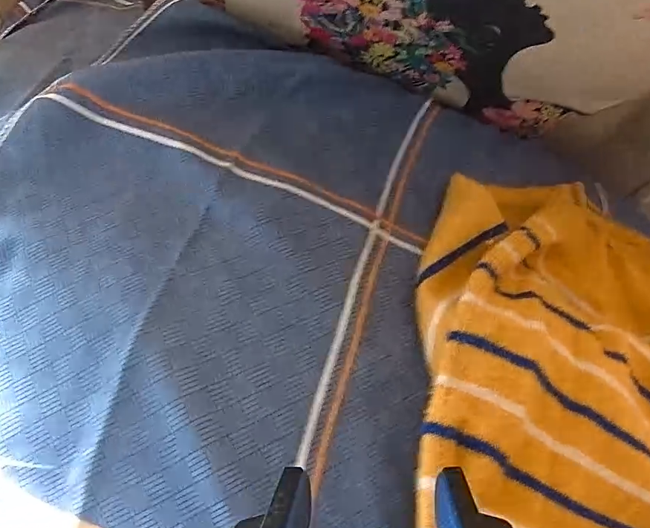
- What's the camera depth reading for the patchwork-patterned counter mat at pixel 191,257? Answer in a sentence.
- I can't find the patchwork-patterned counter mat in this picture.
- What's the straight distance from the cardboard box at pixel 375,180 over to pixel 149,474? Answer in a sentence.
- I'd need a view that shows the cardboard box, and this one doesn't.
- Could you estimate how far pixel 10,284 is from the camera? Tell me briefly.
- Close to 0.187 meters.
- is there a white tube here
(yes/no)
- no
- Using depth, how far is pixel 228,171 from pixel 228,119? Tell me briefly.
- My estimate is 0.039 meters.
- Do you see a blue checked bedspread anywhere? (yes/no)
- yes
